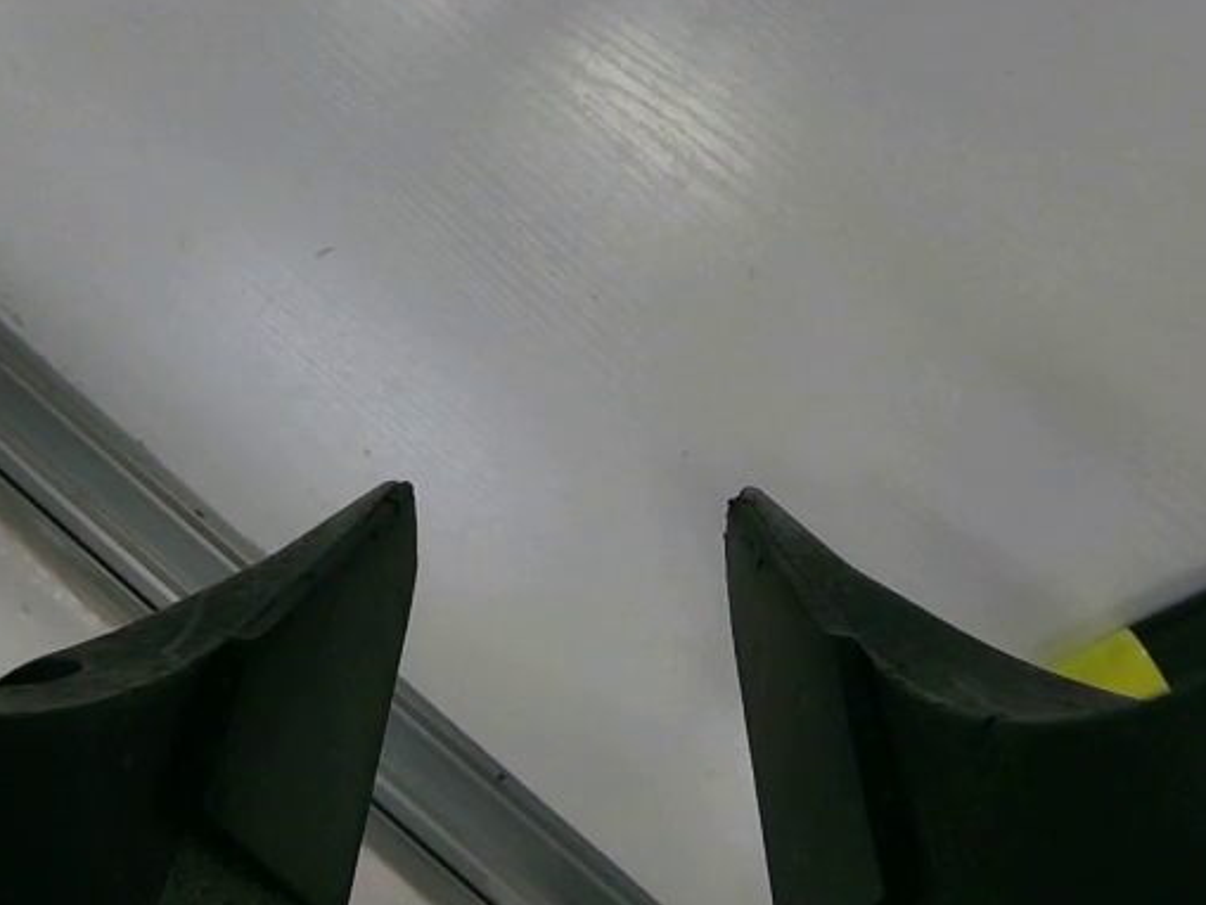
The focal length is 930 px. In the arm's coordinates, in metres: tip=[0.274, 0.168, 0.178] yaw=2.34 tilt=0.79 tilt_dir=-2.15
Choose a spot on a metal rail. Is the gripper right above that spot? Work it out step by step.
Metal rail: pixel (458, 820)
Spot straight below the gripper: (700, 395)
Error right in the picture ≈ -0.093 m
Error up in the picture ≈ -0.168 m
Picture right, in the arm's axes = (cos(yaw), sin(yaw)) = (cos(2.34), sin(2.34)) = (-0.696, 0.718)
Picture up, in the arm's axes = (-sin(yaw), cos(yaw)) = (-0.718, -0.696)
Move = error right × picture right + error up × picture up = -0.093 × (-0.696, 0.718) + (-0.168) × (-0.718, -0.696) = (0.185, 0.050) m
Goal = tip + move = (0.274, 0.168) + (0.185, 0.050) = (0.459, 0.218) m
Length of the move = √(0.185² + 0.050²) = 0.192 m
Lined up (within 0.02 m)? 0.192 ≥ 0.02, so no
